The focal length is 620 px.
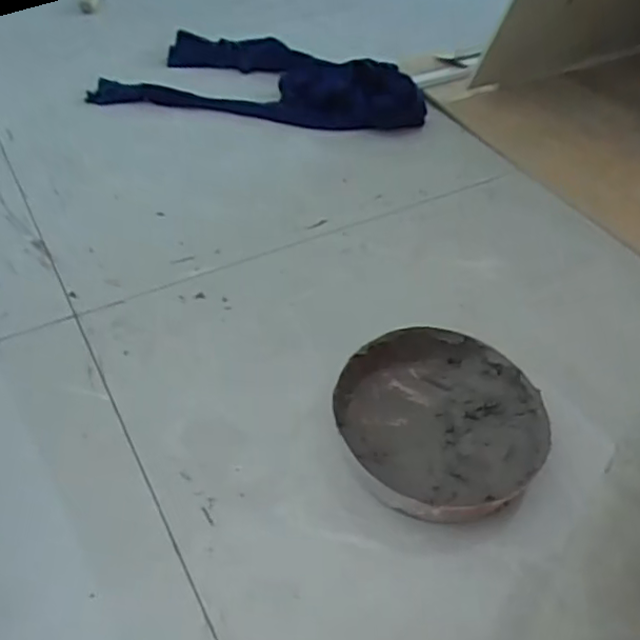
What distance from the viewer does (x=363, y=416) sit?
20.43 inches

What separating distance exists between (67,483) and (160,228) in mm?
320

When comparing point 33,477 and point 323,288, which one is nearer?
point 33,477

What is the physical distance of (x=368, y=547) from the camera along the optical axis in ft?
1.480

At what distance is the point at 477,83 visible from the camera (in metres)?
0.921

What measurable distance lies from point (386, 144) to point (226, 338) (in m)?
0.425

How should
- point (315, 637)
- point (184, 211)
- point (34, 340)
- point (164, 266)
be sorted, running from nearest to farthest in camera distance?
point (315, 637)
point (34, 340)
point (164, 266)
point (184, 211)

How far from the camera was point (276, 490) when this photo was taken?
481mm

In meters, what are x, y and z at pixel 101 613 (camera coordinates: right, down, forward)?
(-0.145, 0.195, 0.410)

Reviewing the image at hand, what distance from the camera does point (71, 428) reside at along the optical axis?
20.23 inches

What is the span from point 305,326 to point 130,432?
198mm

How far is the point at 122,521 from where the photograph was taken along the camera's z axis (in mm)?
460

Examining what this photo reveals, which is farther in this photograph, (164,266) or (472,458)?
(164,266)

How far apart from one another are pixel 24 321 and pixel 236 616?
0.351 metres

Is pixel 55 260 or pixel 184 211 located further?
pixel 184 211

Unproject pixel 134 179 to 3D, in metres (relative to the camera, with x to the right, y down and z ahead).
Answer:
(-0.230, -0.174, 0.763)

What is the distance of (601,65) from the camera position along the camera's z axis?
107.0cm

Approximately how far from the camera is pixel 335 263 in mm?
678

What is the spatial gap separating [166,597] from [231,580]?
0.044 meters

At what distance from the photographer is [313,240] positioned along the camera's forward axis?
27.41 inches

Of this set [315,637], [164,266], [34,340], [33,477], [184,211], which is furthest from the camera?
[184,211]

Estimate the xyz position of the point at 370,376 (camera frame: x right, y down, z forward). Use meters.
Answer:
(0.045, 0.050, 0.553)

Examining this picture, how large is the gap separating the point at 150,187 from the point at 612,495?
0.604 m
